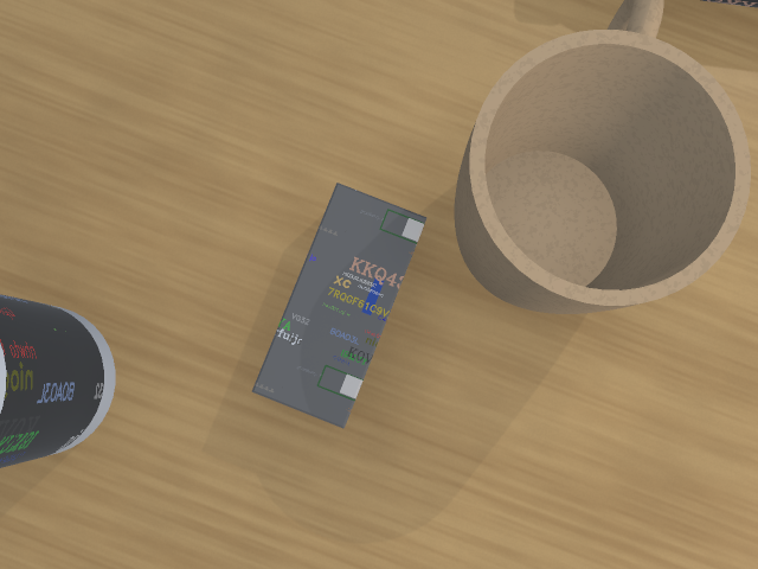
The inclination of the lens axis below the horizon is 84°.
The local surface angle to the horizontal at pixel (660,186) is 86°.
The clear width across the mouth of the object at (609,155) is 7.6 cm.
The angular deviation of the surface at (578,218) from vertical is 90°.
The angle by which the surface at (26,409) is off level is 90°.
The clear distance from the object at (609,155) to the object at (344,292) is 1.1 cm.
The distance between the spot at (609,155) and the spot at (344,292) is 12.1 cm.
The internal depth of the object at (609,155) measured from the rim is 10.0 cm.
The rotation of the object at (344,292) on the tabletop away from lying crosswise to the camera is 68°.
